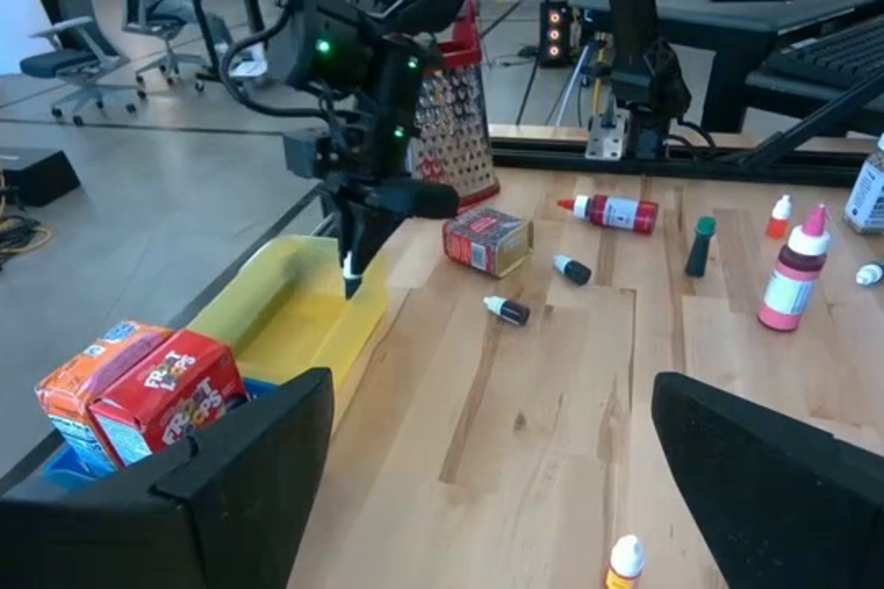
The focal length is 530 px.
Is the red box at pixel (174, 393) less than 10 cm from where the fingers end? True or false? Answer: False.
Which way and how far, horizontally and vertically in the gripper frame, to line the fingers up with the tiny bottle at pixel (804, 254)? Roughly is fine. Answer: Right: 25 cm, down: 4 cm.
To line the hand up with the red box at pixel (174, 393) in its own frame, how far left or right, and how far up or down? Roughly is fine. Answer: Left: 17 cm, down: 10 cm.
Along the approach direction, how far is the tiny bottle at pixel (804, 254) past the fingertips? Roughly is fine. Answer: 28 cm.
